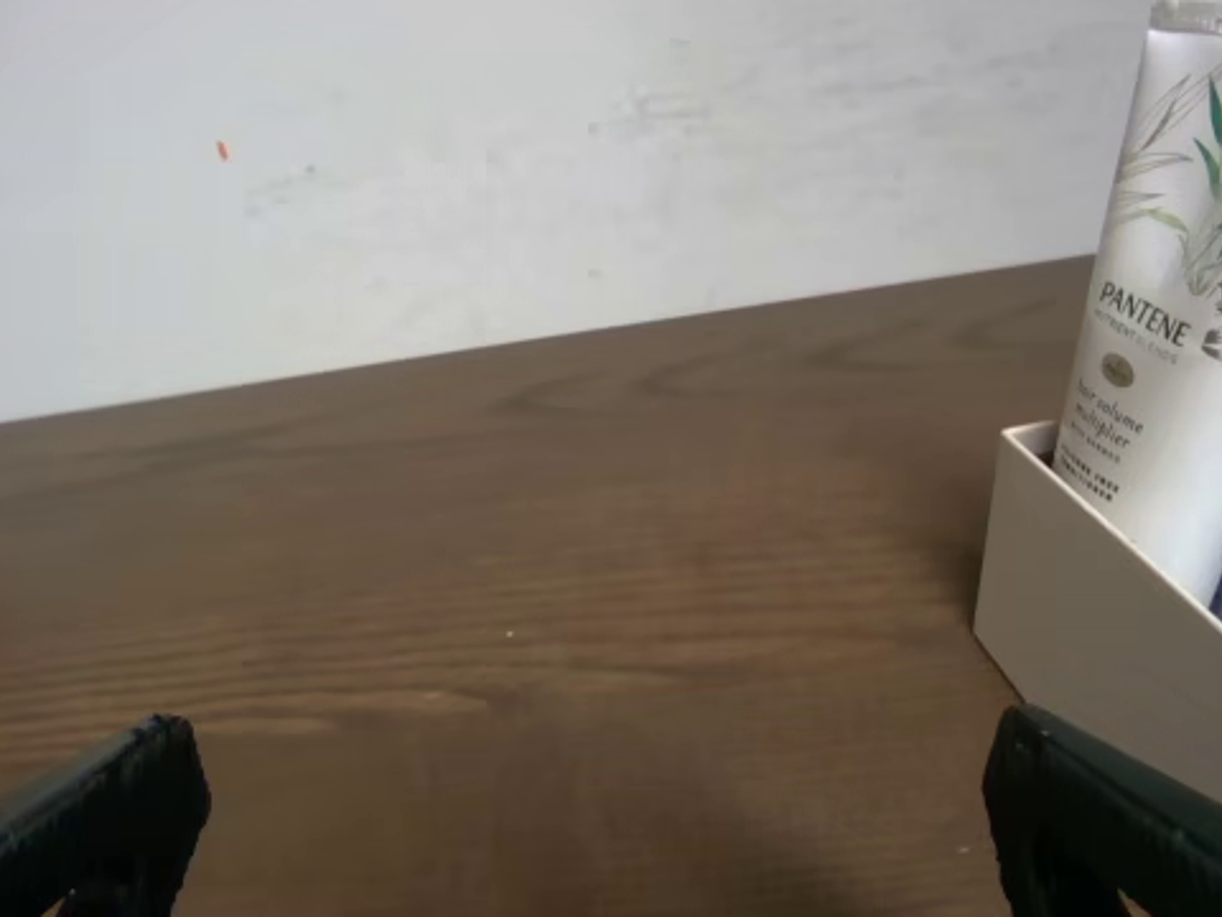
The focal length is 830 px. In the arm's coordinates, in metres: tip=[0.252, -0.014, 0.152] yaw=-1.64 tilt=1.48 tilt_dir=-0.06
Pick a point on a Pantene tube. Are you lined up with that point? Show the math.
Pantene tube: at (1213, 281)
Spot straight below the gripper: below the picture
Gap right in the picture: about 0.152 m
Gap up in the picture: about 0.123 m
Picture right, in the arm's axes = (cos(yaw), sin(yaw)) = (cos(-1.64), sin(-1.64)) = (-0.069, -0.998)
Picture up, in the arm's axes = (-sin(yaw), cos(yaw)) = (0.998, -0.069)
Move = gap right * picture right + gap up * picture up = 0.152 * (-0.069, -0.998) + 0.123 * (0.998, -0.069) = (0.112, -0.160) m
Target = tip + move = (0.252, -0.014) + (0.112, -0.160) = (0.364, -0.174) m
Length of the move = sqrt(0.112^2 + (-0.160)^2) = 0.195 m
Lined up (within 0.02 m)? 0.195 >= 0.02, so no
